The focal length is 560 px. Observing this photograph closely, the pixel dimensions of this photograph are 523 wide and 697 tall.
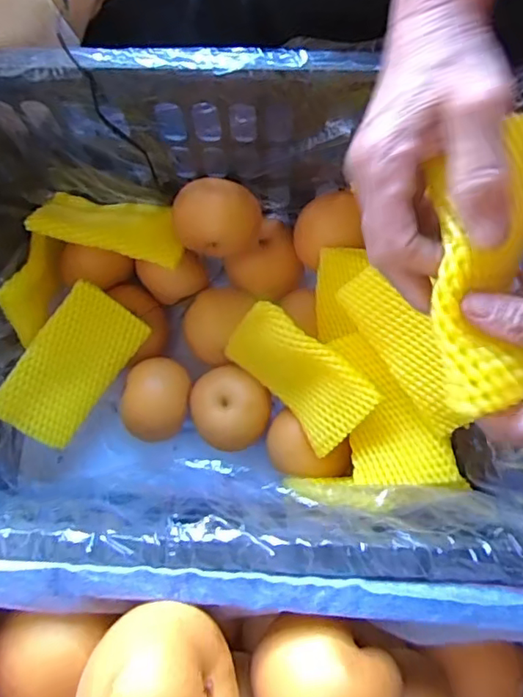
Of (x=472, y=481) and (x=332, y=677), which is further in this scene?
(x=472, y=481)

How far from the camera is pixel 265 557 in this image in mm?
324

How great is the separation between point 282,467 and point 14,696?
0.923ft

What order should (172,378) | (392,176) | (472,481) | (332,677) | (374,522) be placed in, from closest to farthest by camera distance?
(392,176) < (332,677) < (374,522) < (472,481) < (172,378)

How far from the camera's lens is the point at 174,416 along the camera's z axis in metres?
0.544

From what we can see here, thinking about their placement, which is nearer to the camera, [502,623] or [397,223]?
[397,223]

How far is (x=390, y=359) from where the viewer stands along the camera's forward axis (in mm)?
469

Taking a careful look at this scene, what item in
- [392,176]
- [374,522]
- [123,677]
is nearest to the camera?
[392,176]

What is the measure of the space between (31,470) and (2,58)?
1.234 ft

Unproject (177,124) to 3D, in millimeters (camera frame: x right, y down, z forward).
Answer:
(-71, -189, 460)

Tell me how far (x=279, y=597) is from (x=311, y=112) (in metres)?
0.348

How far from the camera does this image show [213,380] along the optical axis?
55.5cm

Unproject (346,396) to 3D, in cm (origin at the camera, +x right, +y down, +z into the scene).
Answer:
(7.4, 4.1, 48.8)

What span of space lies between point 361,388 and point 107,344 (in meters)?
0.247

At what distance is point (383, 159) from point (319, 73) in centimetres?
18.2

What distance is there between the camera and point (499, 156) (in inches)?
9.07

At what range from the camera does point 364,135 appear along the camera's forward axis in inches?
10.19

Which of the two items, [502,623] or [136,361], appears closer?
[502,623]

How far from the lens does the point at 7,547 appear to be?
326 millimetres

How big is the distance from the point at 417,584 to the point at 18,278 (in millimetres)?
412

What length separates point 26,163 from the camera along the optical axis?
506 mm

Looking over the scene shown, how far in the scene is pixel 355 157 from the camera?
0.851 feet

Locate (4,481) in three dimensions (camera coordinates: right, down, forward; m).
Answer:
(-0.238, 0.123, 0.522)
